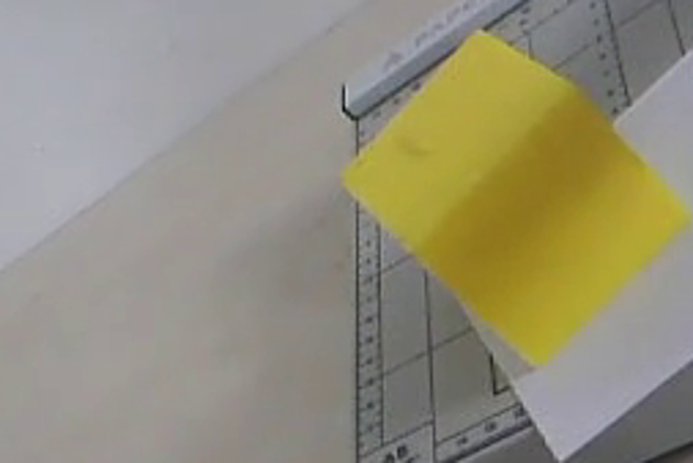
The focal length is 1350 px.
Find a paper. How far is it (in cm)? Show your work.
Pixel: (508, 184)
Opposite edges: (419, 94), (617, 292)
Apparent span = √((617 − 419)² + (292 − 94)²) = 280 px
Actual span ≈ 8.2 cm
Distance from the camera = focal length × actual span / apparent span = 1350 × 8.2 / 280 = 39.5 cm
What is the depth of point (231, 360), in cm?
60.5
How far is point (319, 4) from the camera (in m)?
0.704
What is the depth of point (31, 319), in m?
0.797
